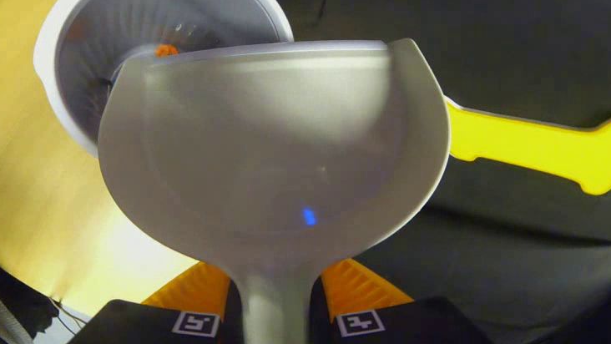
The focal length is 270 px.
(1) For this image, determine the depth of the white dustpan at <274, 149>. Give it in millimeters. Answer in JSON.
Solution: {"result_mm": 179}
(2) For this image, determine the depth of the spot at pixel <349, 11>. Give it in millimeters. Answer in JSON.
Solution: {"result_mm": 221}
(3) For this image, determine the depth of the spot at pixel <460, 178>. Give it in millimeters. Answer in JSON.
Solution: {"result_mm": 424}
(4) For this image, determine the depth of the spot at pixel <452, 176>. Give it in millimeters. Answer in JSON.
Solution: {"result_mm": 435}
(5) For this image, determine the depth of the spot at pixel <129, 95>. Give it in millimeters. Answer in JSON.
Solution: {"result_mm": 150}
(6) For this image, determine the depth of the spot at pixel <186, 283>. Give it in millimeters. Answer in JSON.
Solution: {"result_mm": 101}
